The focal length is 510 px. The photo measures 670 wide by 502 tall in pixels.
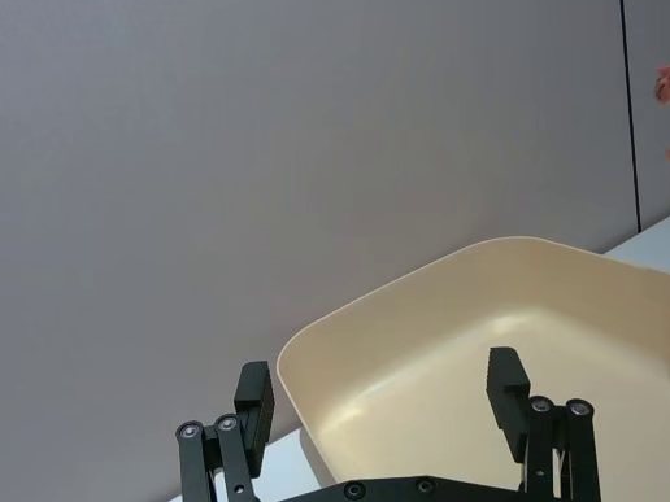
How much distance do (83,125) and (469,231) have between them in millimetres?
302

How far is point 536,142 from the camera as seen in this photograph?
17.69 inches

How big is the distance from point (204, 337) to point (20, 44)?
197mm

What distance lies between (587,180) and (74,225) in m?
0.446

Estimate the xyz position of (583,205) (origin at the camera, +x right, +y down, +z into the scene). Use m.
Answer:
(0.247, -0.045, 0.501)

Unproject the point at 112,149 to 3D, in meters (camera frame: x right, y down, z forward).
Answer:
(-0.125, -0.057, 0.294)

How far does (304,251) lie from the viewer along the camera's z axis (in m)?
0.370

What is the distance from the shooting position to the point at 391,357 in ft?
1.350

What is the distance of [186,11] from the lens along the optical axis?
29.3cm

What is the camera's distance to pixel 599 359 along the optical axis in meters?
0.375

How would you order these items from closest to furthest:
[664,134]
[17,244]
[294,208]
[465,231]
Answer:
[17,244] < [294,208] < [465,231] < [664,134]

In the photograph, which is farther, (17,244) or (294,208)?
(294,208)

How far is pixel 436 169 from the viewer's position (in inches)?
15.97

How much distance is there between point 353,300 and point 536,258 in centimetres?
15.8

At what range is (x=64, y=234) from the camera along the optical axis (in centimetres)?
29.3

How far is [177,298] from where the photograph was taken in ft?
1.098

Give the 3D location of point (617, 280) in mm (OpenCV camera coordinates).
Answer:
(202, 21, 357)

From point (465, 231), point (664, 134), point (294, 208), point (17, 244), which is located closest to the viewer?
point (17, 244)

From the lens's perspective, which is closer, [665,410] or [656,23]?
[665,410]

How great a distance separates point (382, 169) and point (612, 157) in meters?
0.271

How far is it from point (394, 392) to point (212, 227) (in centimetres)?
18.4

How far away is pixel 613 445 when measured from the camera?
11.96 inches

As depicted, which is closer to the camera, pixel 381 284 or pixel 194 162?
pixel 194 162
